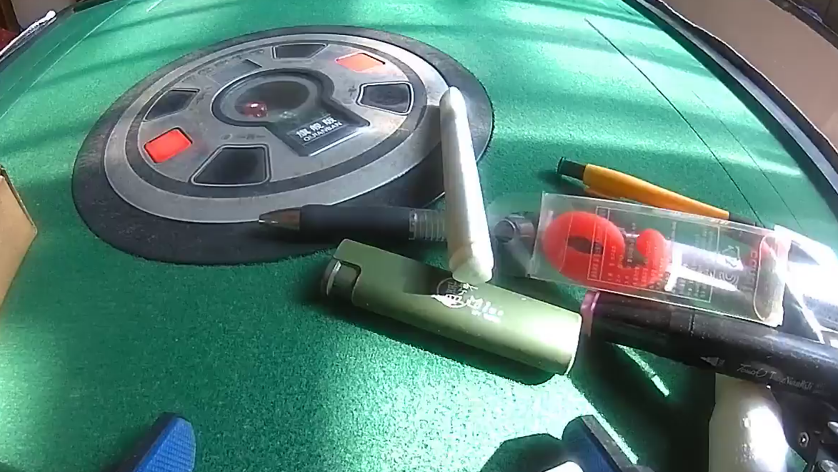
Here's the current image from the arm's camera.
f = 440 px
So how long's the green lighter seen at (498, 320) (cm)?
7.8 centimetres
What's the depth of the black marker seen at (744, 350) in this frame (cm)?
9.4 centimetres
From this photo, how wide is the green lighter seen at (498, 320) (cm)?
1.7 centimetres
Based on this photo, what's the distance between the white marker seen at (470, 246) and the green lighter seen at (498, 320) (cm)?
2.3 centimetres
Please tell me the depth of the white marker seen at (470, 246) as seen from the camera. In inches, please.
4.8 inches
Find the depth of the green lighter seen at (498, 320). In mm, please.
122 millimetres
